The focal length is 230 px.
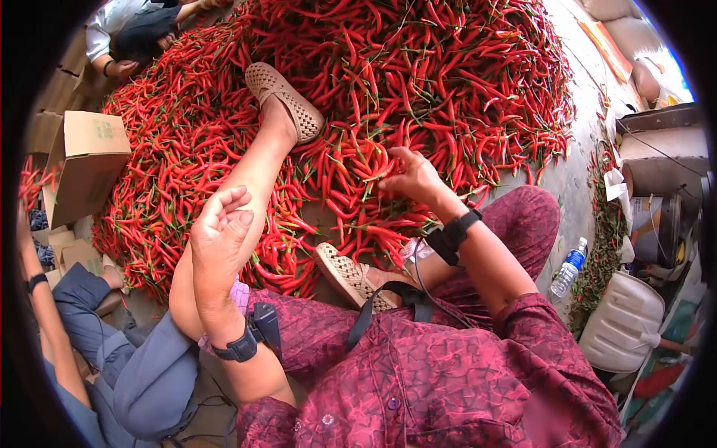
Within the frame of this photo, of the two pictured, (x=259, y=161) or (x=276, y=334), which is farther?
(x=259, y=161)

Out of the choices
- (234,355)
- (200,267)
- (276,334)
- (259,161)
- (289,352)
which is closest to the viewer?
(200,267)

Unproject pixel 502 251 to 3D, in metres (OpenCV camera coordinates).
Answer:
(0.195, 0.029, 0.289)

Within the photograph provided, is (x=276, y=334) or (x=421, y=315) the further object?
(x=421, y=315)

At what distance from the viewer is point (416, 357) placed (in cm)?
20.2

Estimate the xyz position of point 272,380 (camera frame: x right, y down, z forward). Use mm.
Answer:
(-139, 220, 263)

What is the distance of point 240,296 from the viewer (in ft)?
0.977

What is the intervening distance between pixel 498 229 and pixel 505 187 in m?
0.200

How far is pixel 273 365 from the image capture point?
279 mm

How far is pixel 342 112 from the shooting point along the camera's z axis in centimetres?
45.5

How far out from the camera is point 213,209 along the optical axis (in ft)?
0.705

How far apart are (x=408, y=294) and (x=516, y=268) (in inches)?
9.14

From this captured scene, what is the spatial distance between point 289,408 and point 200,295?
188 millimetres

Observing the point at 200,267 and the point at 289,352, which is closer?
the point at 200,267

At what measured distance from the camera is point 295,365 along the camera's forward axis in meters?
0.338

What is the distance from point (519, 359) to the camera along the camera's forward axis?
16.9 centimetres

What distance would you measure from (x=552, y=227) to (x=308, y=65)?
2.059 feet

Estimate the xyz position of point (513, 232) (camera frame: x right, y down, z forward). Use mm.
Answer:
(264, 3, 355)

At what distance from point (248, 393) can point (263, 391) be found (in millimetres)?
24

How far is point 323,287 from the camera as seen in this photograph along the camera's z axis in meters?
0.514

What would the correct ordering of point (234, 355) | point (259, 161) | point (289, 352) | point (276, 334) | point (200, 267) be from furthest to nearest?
point (259, 161)
point (289, 352)
point (276, 334)
point (234, 355)
point (200, 267)

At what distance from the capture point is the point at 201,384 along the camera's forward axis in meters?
0.505

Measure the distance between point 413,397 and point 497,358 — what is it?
9.7cm
